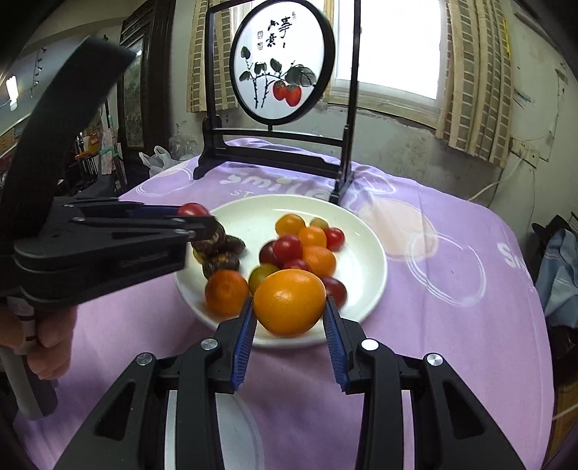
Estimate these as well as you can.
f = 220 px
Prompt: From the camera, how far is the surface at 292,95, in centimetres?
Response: Around 34.3 centimetres.

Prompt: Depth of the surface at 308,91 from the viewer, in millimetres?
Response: Around 315 millimetres.

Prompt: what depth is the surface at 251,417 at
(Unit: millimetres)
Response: Around 144 millimetres.

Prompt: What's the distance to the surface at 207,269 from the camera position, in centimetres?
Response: Around 23.6 centimetres.

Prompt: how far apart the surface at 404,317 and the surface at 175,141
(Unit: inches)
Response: Around 66.1 inches.

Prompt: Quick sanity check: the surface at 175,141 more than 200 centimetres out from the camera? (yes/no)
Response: No.

